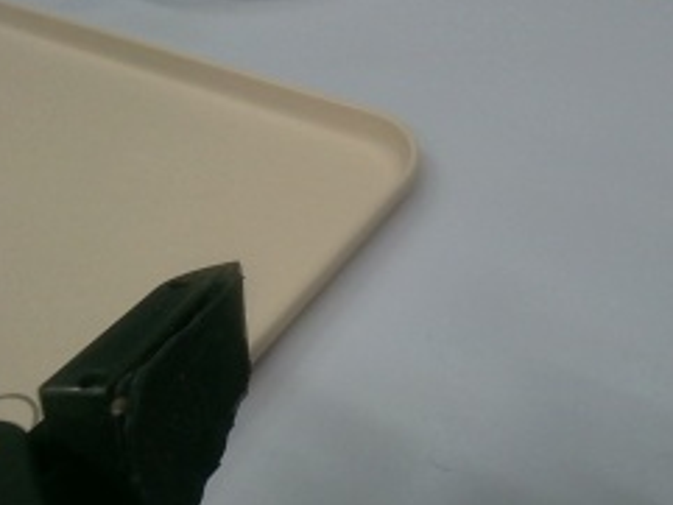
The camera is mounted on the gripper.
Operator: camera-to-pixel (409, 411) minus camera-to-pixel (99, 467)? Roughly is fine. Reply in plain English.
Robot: It's 4in deeper.
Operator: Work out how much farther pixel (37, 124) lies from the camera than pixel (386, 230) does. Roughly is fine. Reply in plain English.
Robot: Depth difference is 3in.
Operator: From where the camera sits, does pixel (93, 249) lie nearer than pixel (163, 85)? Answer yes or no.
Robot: Yes
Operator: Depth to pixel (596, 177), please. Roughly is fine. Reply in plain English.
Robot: The camera is 9in from pixel (596, 177).
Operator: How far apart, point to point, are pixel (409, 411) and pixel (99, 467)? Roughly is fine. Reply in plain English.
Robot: roughly 5in
